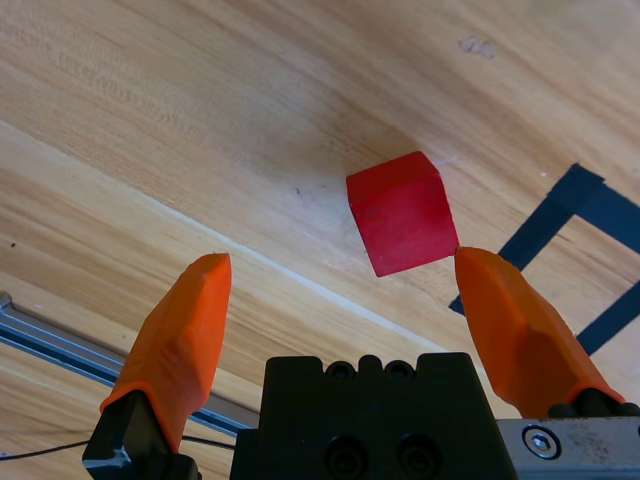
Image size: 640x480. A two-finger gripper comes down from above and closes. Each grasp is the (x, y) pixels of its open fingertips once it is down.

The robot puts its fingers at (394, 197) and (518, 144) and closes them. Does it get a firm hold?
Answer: No

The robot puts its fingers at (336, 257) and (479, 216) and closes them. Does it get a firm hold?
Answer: Yes

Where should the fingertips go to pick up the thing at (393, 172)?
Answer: [[338, 225], [457, 184]]

